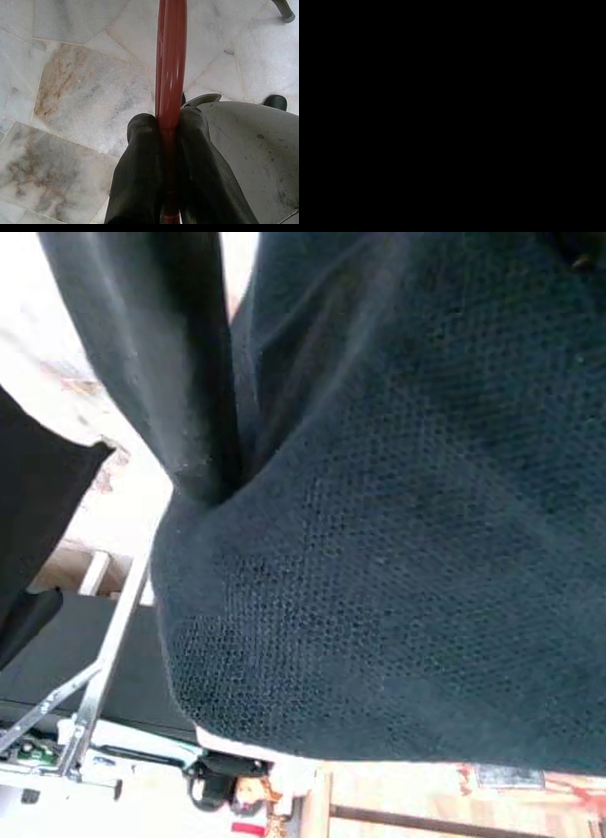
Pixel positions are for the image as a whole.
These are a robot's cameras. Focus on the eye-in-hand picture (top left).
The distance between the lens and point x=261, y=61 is fifty-six centimetres.
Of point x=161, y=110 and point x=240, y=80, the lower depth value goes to point x=161, y=110.
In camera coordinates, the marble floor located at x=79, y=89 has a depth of sixty-three centimetres.
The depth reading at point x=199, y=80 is fifty-eight centimetres.
